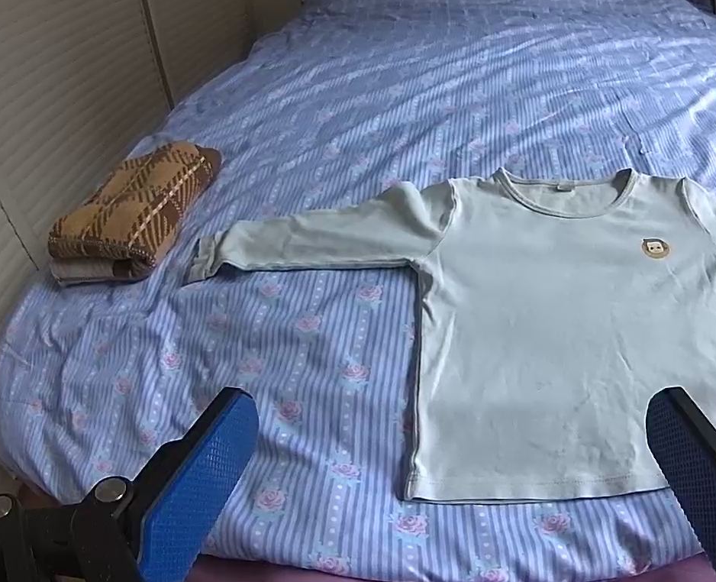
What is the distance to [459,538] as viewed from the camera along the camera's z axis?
0.946 feet

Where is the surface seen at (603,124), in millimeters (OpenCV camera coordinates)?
(349, -242, 581)

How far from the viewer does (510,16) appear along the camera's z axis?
3.622ft

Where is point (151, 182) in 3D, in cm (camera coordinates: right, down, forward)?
(-28.2, -13.6, 57.5)

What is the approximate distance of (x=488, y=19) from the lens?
1093mm

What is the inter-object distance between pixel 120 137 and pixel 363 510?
1.60 m

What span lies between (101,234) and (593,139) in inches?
25.80

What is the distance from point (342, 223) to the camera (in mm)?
527

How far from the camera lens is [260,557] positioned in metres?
0.28

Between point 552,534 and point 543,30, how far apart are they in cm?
110.8

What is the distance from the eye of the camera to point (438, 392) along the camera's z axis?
367 millimetres

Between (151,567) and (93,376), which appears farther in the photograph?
(93,376)

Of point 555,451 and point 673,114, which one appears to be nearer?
point 555,451

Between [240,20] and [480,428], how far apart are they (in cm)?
248.2

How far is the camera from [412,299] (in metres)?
0.44

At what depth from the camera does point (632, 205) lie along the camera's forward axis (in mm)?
461

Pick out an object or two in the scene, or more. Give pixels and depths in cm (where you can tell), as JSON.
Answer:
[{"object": "pale green long-sleeved shirt", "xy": [572, 320], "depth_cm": 38.8}, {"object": "wardrobe doors", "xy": [0, 45]}, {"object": "bed", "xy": [534, 75], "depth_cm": 74.5}, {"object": "folded brown plaid garment", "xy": [141, 205], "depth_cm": 53.7}]

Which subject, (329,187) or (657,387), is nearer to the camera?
(657,387)
